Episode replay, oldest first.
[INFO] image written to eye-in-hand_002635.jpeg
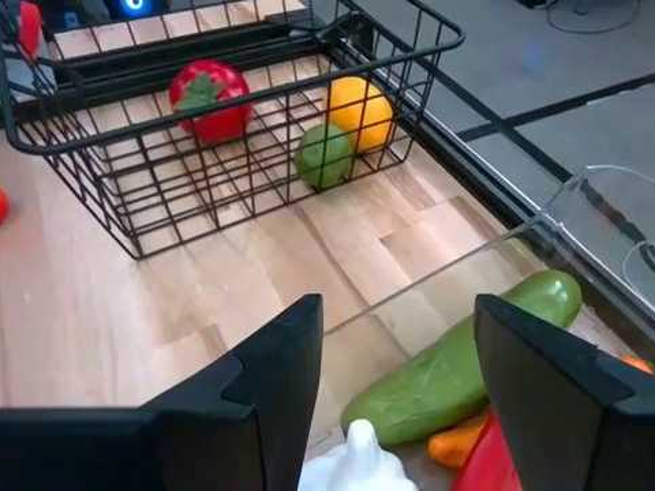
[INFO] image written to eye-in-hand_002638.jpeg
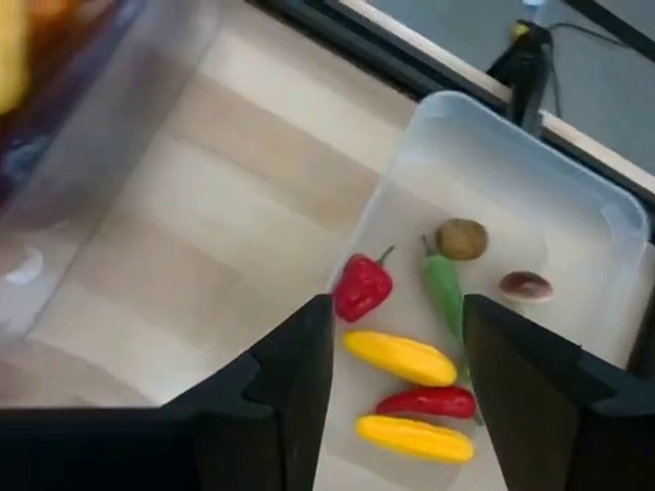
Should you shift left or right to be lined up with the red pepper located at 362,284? Left
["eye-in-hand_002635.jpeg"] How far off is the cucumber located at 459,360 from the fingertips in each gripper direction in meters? Right by 0.037 metres / down by 0.084 metres / forward by 0.099 metres
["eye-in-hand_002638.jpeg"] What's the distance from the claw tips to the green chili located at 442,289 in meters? 0.140 metres
